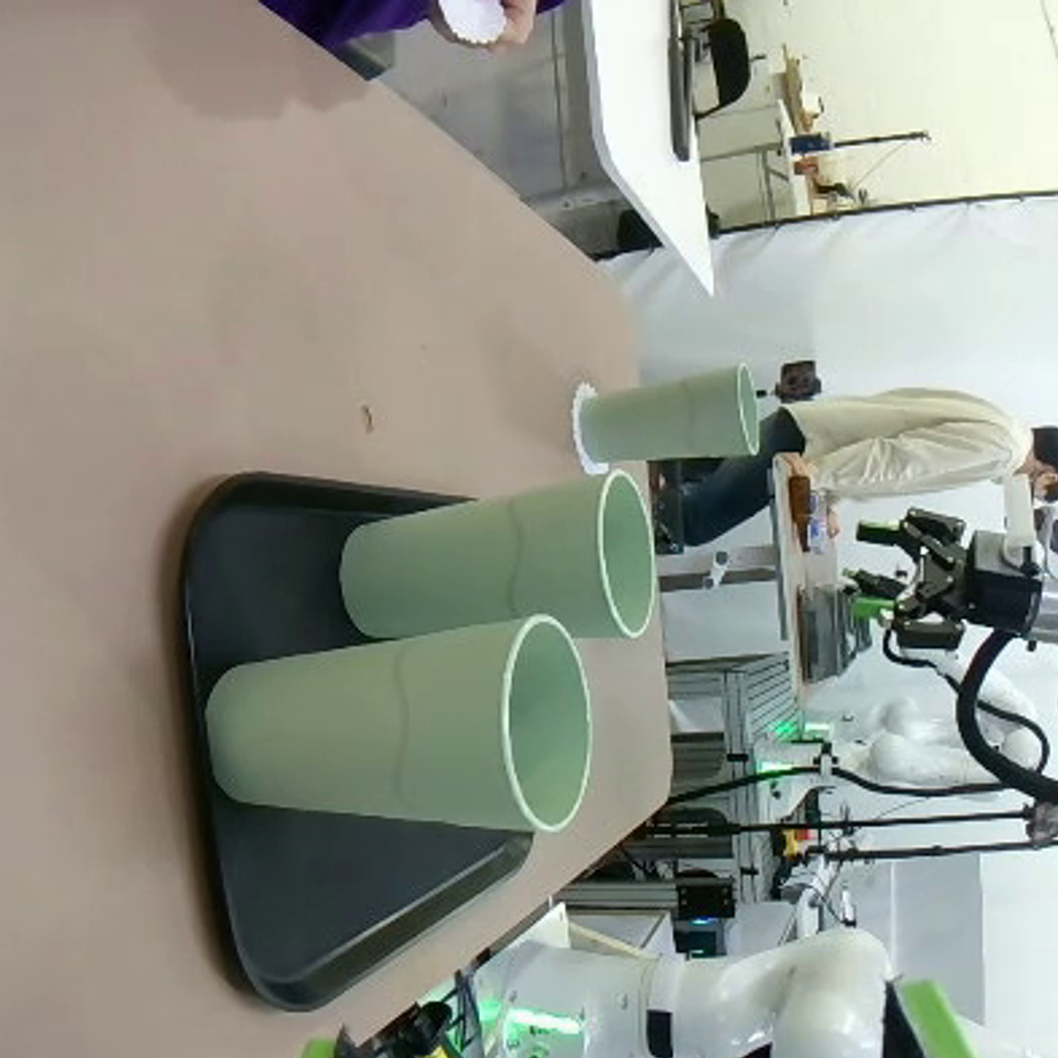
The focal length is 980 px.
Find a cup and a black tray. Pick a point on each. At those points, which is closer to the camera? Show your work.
Cup: pixel (464, 728), depth ~ 35.3 cm
Black tray: pixel (327, 895), depth ~ 50.6 cm
Depths: 35.3 < 50.6
Closer: cup
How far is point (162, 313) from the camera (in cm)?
38.6
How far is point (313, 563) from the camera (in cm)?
50.4
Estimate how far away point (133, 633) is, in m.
0.373
